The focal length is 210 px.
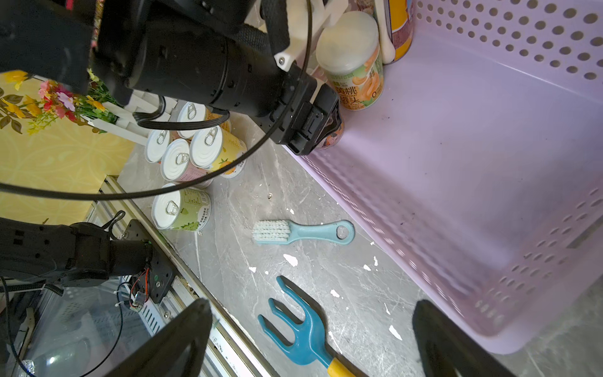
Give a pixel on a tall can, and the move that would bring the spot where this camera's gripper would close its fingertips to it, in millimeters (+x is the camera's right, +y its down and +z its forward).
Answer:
[399,33], offset (119, -238, 177)

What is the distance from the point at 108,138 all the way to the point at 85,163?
0.258ft

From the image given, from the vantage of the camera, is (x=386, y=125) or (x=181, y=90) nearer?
(x=181, y=90)

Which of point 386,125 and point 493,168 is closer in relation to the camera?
point 493,168

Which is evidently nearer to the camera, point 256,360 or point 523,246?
point 523,246

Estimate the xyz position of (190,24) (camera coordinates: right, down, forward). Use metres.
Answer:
(-0.070, -0.093, 0.127)

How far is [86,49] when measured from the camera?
0.10 meters

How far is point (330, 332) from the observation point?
10.78 inches

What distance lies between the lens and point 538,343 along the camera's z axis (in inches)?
7.76

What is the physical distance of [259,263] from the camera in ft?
1.11

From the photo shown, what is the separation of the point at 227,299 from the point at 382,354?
24.1cm

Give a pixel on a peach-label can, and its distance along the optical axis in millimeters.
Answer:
(355,74), 255 millimeters

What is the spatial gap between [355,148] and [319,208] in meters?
0.10

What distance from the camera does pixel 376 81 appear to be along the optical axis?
0.931 ft

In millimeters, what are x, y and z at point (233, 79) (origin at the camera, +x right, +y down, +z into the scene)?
(-53, -75, 155)

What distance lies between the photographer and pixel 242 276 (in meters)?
0.35

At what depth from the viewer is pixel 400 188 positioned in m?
0.27

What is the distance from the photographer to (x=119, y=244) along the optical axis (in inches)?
15.50

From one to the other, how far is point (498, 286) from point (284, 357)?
10.47 inches
